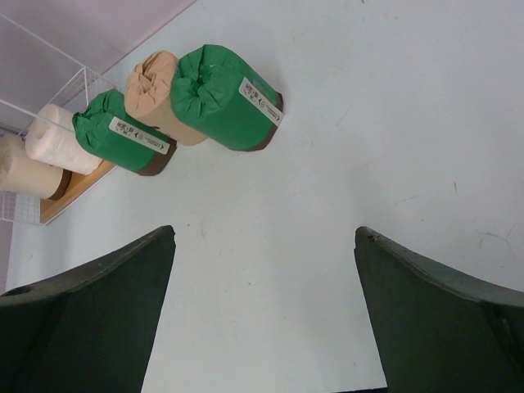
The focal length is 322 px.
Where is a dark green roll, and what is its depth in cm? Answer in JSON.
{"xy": [124, 134], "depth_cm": 47.1}
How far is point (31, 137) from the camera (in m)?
0.599
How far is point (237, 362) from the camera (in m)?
0.397
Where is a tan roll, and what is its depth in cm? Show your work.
Pixel: (154, 81)
Opposite edges: (143, 62), (171, 137)
Apparent size = sqrt((171 - 143)**2 + (137 - 62)**2) = 80 px
True size ~ 11.2 cm
Depth = focal length * true size / apparent size = 322 * 11.2 / 80 = 45.1 cm
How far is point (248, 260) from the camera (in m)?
0.425
